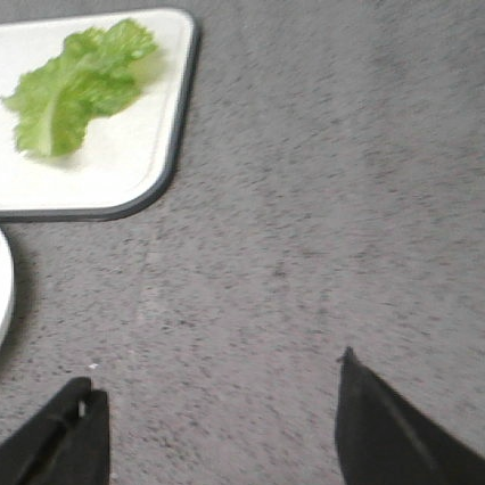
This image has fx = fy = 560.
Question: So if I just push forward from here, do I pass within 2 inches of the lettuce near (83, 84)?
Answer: No

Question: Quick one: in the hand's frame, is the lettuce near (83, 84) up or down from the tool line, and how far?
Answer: 1.8 inches up

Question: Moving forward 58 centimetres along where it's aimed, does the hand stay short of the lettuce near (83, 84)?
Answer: No

